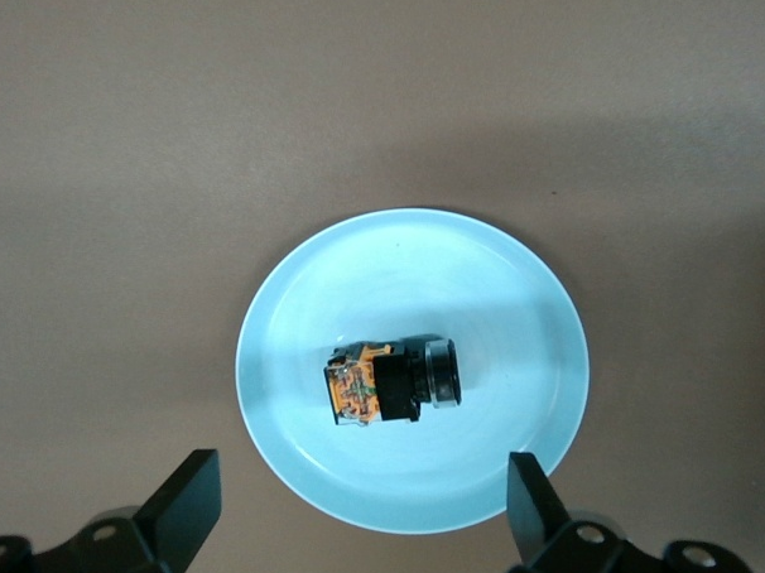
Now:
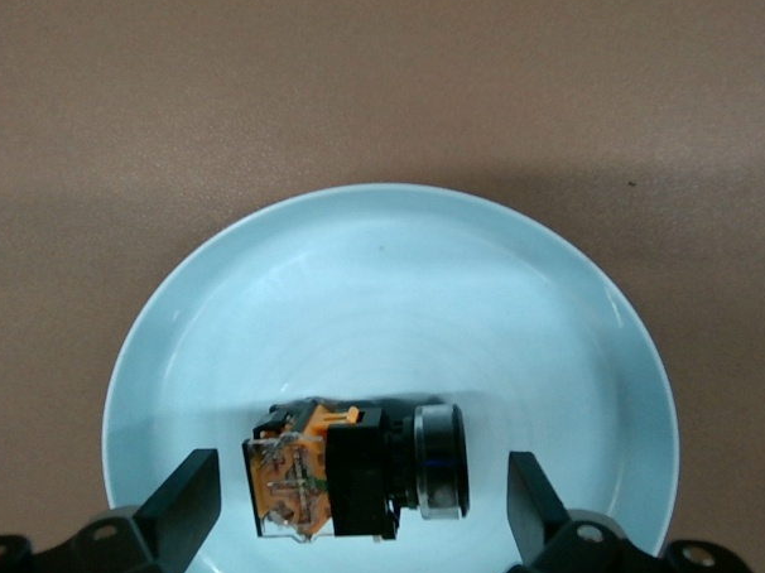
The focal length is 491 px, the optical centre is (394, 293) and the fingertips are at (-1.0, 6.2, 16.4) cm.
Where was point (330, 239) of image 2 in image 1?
[365, 242]
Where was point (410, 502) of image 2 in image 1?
[426, 398]
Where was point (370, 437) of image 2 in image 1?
[399, 360]
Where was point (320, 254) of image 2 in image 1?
[359, 252]
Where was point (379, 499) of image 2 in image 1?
[407, 397]
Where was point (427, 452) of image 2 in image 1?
[433, 368]
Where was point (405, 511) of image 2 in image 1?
[423, 404]
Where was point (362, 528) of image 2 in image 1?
[398, 414]
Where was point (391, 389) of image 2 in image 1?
[410, 332]
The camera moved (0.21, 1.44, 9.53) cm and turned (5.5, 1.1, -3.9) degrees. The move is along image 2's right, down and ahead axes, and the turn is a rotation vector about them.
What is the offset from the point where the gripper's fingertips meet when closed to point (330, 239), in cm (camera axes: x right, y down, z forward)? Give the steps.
Same point in image 1: (365, 242)
Lens distortion: small
With the camera's turn undone = (365, 242) rotated by (-5.5, -1.1, 3.9) degrees = (358, 287)
Shift in y = 287 − 239 = 48 px
Pixels from centre = 287 − 293 = -6 px
Depth = (focal length × move down − pixels from centre × move ahead) ÷ shift = (491 × 1.44 − (-6) × 9.53) ÷ 48 = (707.04 − (-57.18)) ÷ 48 = 764.22 ÷ 48 = 15.9 cm
Right of the camera = (x − centre x) × depth ÷ focal length = (330 − 394) × 15.9 ÷ 491 = -2.1 cm
Down from the camera = (y − centre y) × depth ÷ focal length = (239 − 293) × 15.9 ÷ 491 = -1.7 cm
From the fingertips = (right, down, depth) − fingertips = (-2.1, -1.7, 15.9) − (-1.0, 6.2, 16.4) = (-1.1, -7.9, -0.5) cm
Between the fingers? no
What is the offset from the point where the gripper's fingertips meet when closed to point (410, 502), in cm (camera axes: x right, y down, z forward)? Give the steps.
Same point in image 1: (426, 398)
Lens distortion: small
With the camera's turn undone = (426, 398) rotated by (-5.5, -1.1, 3.9) degrees = (408, 450)
Shift in y = 450 − 502 = -52 px
Pixels from centre = 450 − 293 = 157 px
Depth = (focal length × move down − pixels from centre × move ahead) ÷ shift = (491 × 1.44 − 157 × 9.53) ÷ (-52) = (707.04 − 1496.21) ÷ (-52) = -789.17 ÷ (-52) = 15.2 cm
Right of the camera = (x − centre x) × depth ÷ focal length = (410 − 394) × 15.2 ÷ 491 = 0.5 cm
Down from the camera = (y − centre y) × depth ÷ focal length = (502 − 293) × 15.2 ÷ 491 = 6.5 cm
From the fingertips = (right, down, depth) − fingertips = (0.5, 6.5, 15.2) − (-1.0, 6.2, 16.4) = (1.5, 0.3, -1.2) cm
Between the fingers? yes
